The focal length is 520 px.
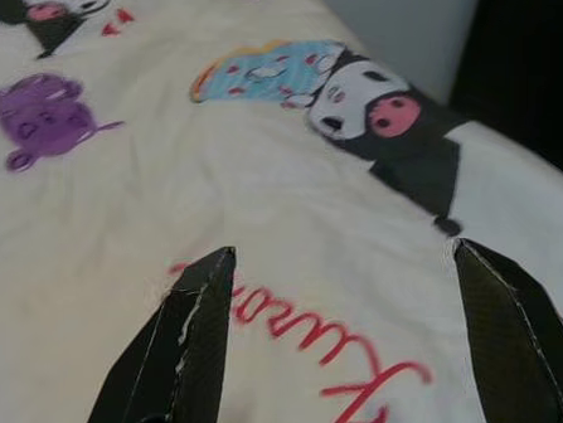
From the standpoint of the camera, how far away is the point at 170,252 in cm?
30.2

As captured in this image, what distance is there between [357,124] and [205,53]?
0.201 metres

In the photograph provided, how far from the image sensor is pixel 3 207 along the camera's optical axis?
0.327 meters

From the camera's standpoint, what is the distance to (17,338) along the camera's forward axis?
9.69 inches

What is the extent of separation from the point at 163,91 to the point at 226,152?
0.386ft

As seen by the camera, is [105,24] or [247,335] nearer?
[247,335]

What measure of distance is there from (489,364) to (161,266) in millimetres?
224

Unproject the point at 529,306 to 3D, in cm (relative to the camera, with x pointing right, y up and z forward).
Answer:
(4.0, -1.5, 8.2)

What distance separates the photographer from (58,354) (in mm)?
237

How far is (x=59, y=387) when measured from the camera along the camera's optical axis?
0.732 ft

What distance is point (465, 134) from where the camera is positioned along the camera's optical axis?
1.218 feet

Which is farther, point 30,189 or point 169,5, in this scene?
point 169,5

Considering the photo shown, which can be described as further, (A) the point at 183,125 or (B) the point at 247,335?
(A) the point at 183,125

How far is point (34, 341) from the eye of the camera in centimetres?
24.4

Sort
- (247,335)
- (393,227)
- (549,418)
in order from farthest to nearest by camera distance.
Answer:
(393,227), (247,335), (549,418)

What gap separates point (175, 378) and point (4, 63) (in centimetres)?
48.7

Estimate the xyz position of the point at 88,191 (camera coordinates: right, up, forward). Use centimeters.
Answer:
(-12.7, 1.3, 34.5)

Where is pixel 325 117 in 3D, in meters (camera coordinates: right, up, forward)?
(0.036, 0.077, 0.417)

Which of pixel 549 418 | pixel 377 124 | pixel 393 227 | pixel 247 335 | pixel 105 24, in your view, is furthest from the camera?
pixel 105 24

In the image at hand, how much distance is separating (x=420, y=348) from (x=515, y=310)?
0.567 feet

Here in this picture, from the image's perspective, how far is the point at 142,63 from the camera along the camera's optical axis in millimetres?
502

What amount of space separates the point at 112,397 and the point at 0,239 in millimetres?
268

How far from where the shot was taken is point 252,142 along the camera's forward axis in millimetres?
393
